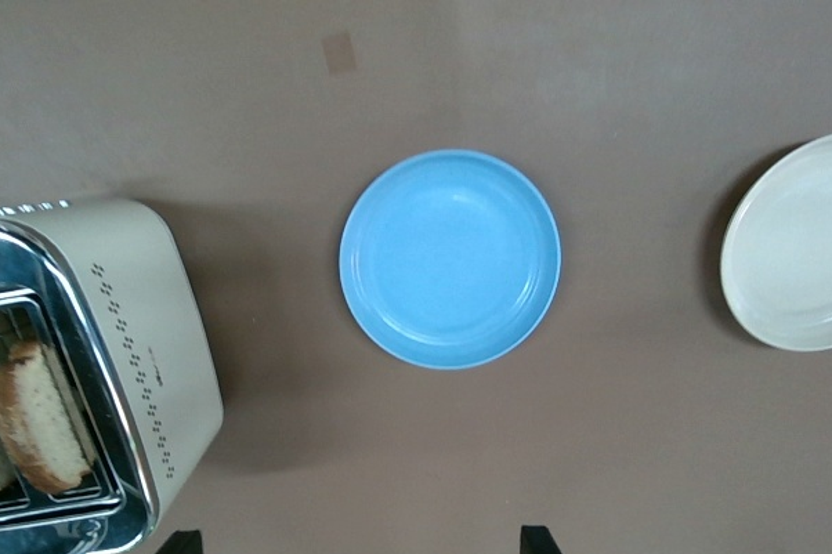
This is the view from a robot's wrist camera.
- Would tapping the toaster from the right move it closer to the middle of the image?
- no
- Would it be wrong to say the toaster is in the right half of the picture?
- yes
